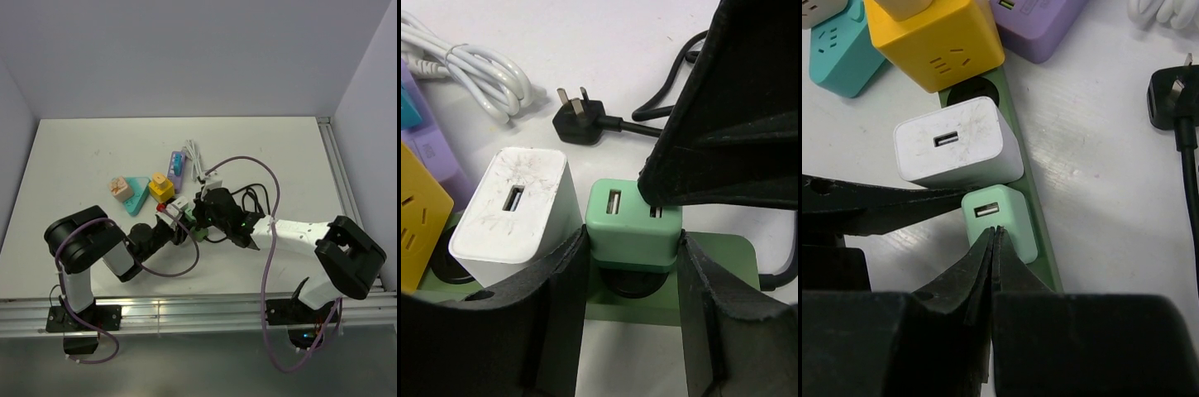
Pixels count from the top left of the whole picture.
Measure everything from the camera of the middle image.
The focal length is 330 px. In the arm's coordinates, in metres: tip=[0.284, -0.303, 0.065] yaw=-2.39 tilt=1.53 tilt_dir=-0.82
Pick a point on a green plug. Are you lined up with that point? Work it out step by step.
Green plug: pixel (633, 222)
Where the gripper would land if it went straight down: (635, 239)
Error right in the picture ≈ -0.001 m
Error up in the picture ≈ -0.004 m
Picture right, in the arm's axes = (cos(yaw), sin(yaw)) = (cos(-2.39), sin(-2.39)) = (-0.731, -0.683)
Picture up, in the arm's axes = (-sin(yaw), cos(yaw)) = (0.683, -0.731)
Move = error right × picture right + error up × picture up = -0.001 × (-0.731, -0.683) + (-0.004) × (0.683, -0.731) = (-0.002, 0.004) m
Goal = tip + move = (0.284, -0.303) + (-0.002, 0.004) = (0.282, -0.299) m
Length of the move = √((-0.002)² + 0.004²) = 0.004 m
Lined up (within 0.02 m)? 0.004 < 0.02, so yes
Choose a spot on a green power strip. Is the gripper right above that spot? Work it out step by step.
Green power strip: pixel (726, 258)
Where the gripper would land if it went straight down: (635, 239)
Error right in the picture ≈ 0.049 m
Error up in the picture ≈ 0.006 m, after correcting for the viewing angle (in raw pixels, the point is below the landing spot)
Picture right, in the arm's axes = (cos(yaw), sin(yaw)) = (cos(-2.39), sin(-2.39)) = (-0.731, -0.683)
Picture up, in the arm's axes = (-sin(yaw), cos(yaw)) = (0.683, -0.731)
Move = error right × picture right + error up × picture up = 0.049 × (-0.731, -0.683) + 0.006 × (0.683, -0.731) = (-0.032, -0.038) m
Goal = tip + move = (0.284, -0.303) + (-0.032, -0.038) = (0.252, -0.341) m
Length of the move = √((-0.032)² + (-0.038)²) = 0.050 m
Lined up (within 0.02 m)? 0.050 ≥ 0.02, so no
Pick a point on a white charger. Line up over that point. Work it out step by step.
White charger: pixel (509, 215)
Where the gripper would land if it went straight down: (635, 239)
Error right in the picture ≈ -0.046 m
Error up in the picture ≈ -0.009 m, after correcting for the viewing angle (in raw pixels, the point is above the landing spot)
Picture right, in the arm's axes = (cos(yaw), sin(yaw)) = (cos(-2.39), sin(-2.39)) = (-0.731, -0.683)
Picture up, in the arm's axes = (-sin(yaw), cos(yaw)) = (0.683, -0.731)
Move = error right × picture right + error up × picture up = -0.046 × (-0.731, -0.683) + (-0.009) × (0.683, -0.731) = (0.027, 0.038) m
Goal = tip + move = (0.284, -0.303) + (0.027, 0.038) = (0.311, -0.265) m
Length of the move = √(0.027² + 0.038²) = 0.047 m
Lined up before the move (within 0.02 m)? 0.047 ≥ 0.02, so no
